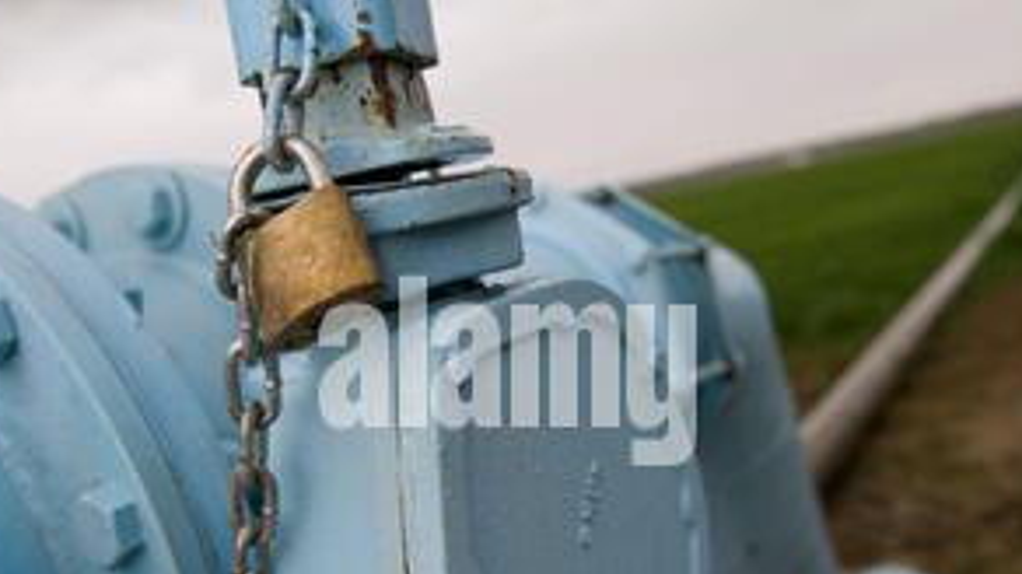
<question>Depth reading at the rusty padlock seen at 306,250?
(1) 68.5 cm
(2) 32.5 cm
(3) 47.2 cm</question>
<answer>(3)</answer>
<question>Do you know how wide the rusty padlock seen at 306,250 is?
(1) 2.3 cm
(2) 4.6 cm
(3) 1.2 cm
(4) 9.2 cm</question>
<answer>(2)</answer>
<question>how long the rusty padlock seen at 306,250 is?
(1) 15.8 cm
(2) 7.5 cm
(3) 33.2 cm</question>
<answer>(2)</answer>
